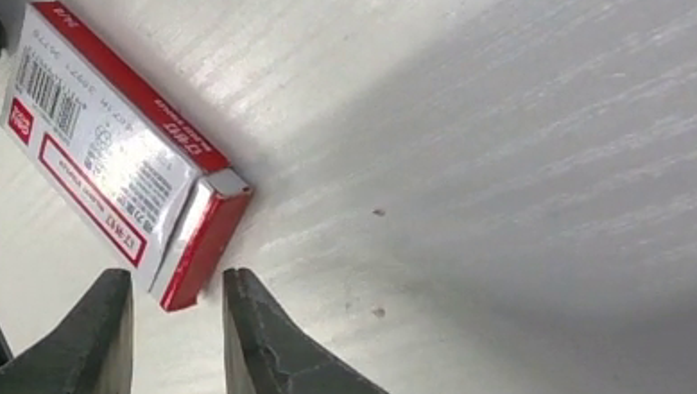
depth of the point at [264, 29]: 15.2 centimetres.
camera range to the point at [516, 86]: 12.9 centimetres.
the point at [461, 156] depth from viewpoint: 13.7 centimetres.
